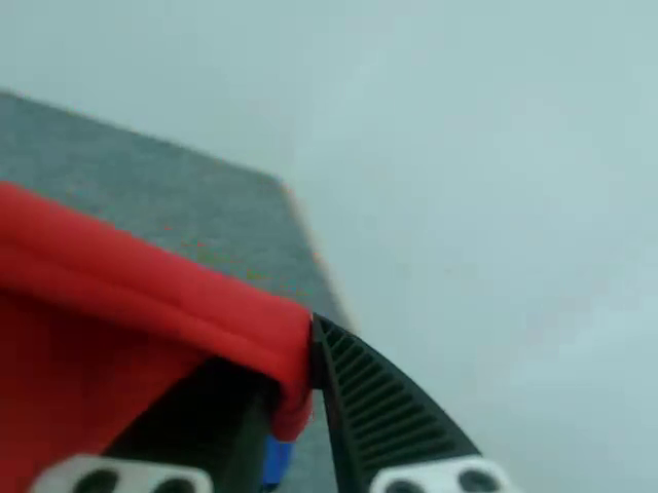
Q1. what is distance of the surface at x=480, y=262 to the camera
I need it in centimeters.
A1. 57.2 cm

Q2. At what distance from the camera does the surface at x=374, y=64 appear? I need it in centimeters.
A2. 65.5 cm

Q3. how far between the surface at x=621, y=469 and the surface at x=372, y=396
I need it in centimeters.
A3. 49.1 cm

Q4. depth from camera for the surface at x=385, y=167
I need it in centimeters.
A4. 65.2 cm

